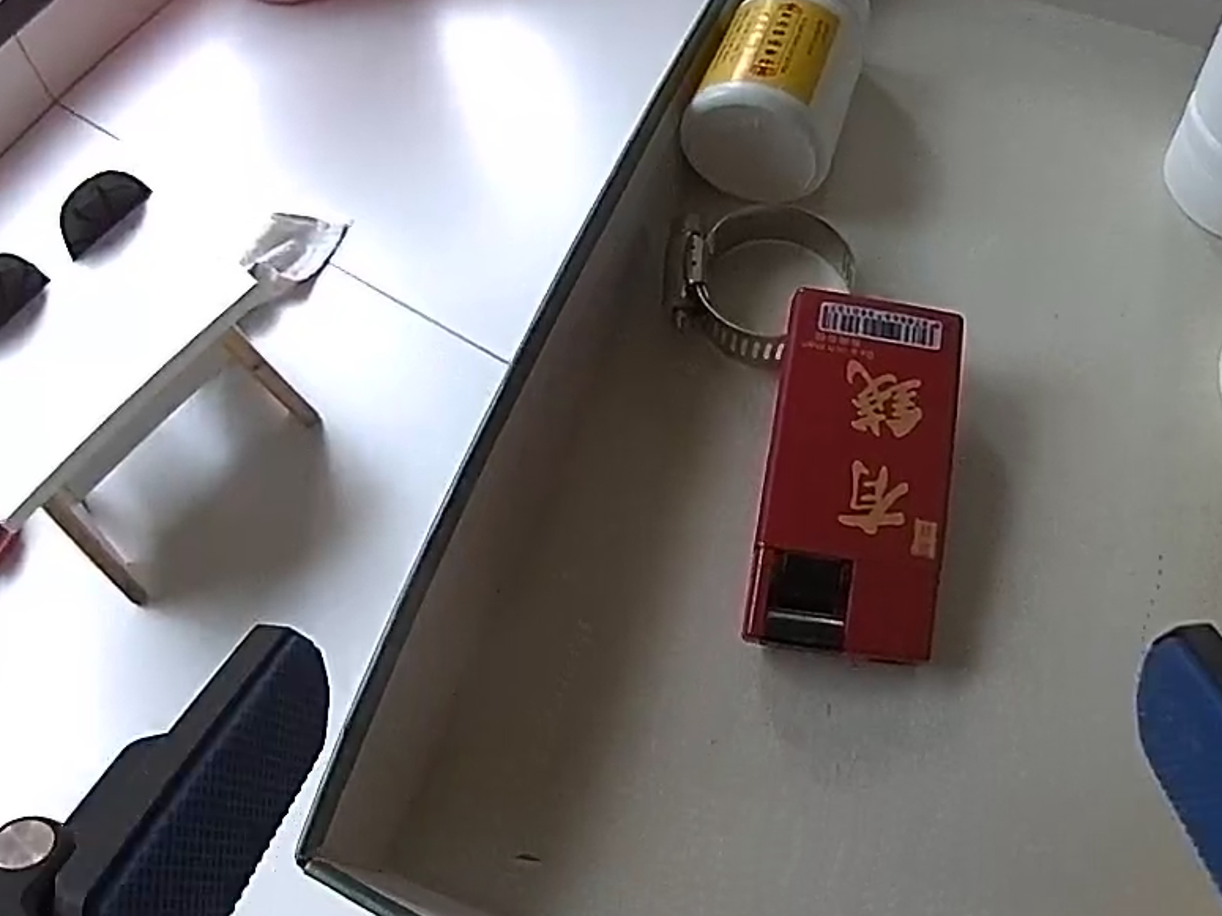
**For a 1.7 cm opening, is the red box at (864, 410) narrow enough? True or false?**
False.

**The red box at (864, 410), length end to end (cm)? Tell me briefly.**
Looks like 6.6 cm.

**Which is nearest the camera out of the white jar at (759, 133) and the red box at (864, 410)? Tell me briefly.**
The red box.

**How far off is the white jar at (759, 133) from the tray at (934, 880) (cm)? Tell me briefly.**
It's about 15.4 cm.

